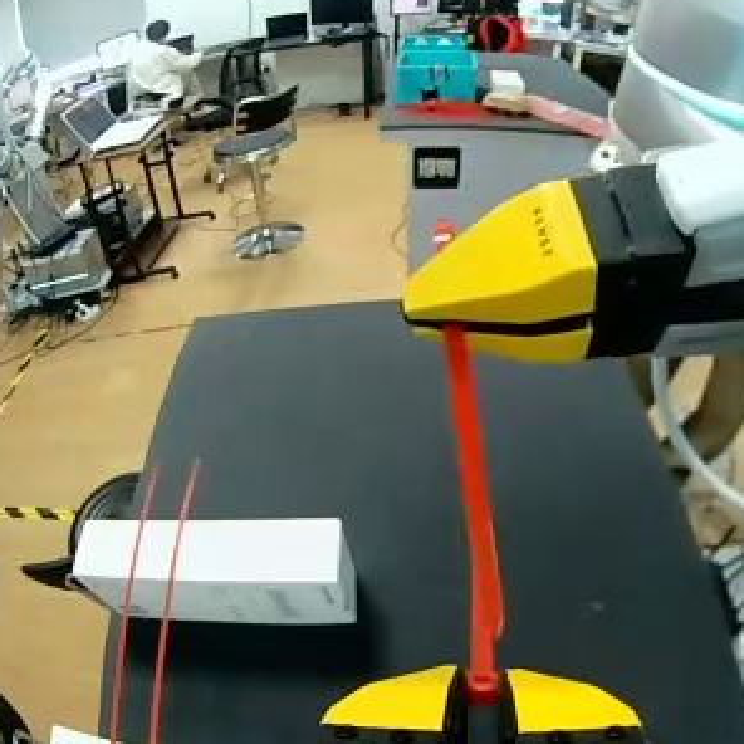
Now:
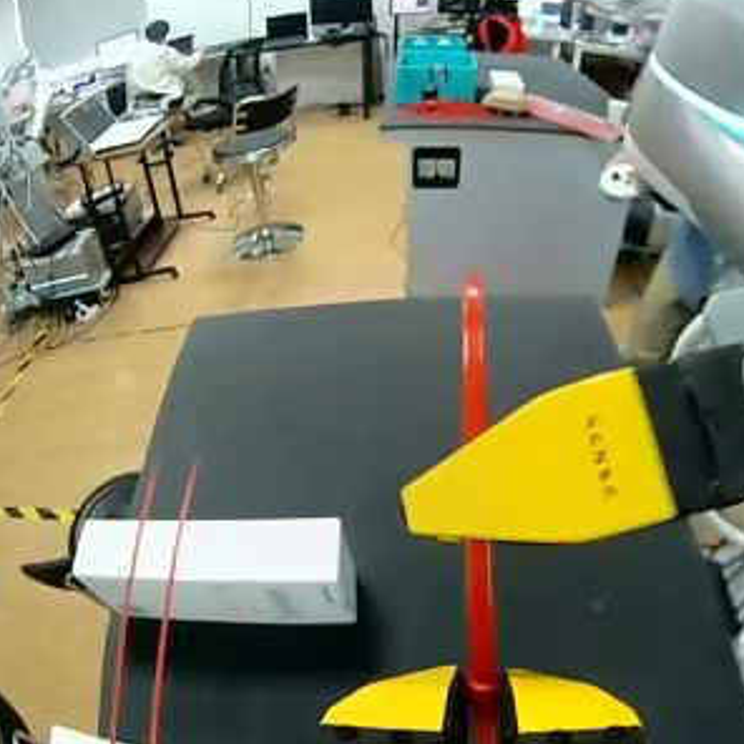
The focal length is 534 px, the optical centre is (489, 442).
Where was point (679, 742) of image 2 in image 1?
[679, 742]
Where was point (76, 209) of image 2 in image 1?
[76, 209]
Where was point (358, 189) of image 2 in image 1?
[358, 189]
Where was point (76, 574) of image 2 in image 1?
[76, 574]
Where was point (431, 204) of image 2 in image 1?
[431, 204]
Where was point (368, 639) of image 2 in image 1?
[368, 640]
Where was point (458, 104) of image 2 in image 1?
[459, 104]
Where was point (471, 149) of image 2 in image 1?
[471, 149]
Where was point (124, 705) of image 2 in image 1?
[124, 705]
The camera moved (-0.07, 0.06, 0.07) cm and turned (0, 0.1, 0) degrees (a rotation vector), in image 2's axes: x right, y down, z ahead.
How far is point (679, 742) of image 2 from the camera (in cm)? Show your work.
Match in image 1: (679, 742)
Lens distortion: too large to triangulate
Estimated depth ≈ 44.8 cm
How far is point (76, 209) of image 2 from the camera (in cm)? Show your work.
Match in image 1: (76, 209)
Lens distortion: too large to triangulate
Estimated depth ≈ 205.5 cm
